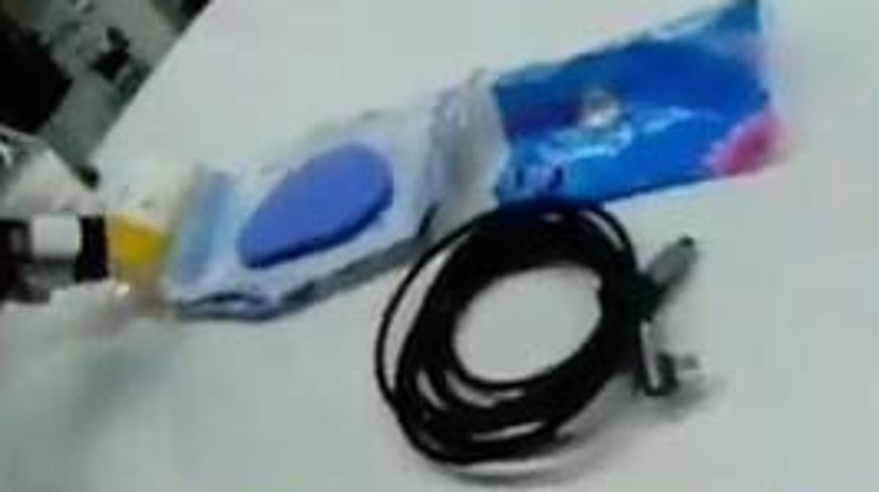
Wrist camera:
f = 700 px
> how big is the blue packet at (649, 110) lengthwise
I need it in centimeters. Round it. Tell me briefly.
around 12 centimeters
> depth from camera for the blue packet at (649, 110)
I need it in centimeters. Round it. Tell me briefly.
Roughly 30 centimeters from the viewpoint.
